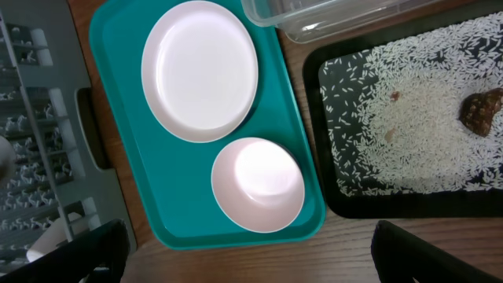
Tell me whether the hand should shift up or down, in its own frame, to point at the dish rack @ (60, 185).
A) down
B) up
A) down
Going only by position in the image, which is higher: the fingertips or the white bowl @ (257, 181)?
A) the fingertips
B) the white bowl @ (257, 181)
B) the white bowl @ (257, 181)
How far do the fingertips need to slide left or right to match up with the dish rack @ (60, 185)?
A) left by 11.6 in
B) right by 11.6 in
A) left by 11.6 in
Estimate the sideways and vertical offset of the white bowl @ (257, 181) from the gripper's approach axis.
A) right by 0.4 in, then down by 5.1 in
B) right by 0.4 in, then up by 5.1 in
A) right by 0.4 in, then down by 5.1 in
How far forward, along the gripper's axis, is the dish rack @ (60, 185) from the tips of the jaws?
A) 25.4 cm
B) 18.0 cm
A) 25.4 cm
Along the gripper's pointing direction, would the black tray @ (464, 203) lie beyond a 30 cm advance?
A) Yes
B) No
B) No
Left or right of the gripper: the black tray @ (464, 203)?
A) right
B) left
A) right
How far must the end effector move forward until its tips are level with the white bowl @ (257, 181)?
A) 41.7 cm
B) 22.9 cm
B) 22.9 cm
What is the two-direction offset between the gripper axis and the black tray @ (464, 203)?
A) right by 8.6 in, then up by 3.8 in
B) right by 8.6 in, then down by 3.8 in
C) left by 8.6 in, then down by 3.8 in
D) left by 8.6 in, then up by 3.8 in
B) right by 8.6 in, then down by 3.8 in
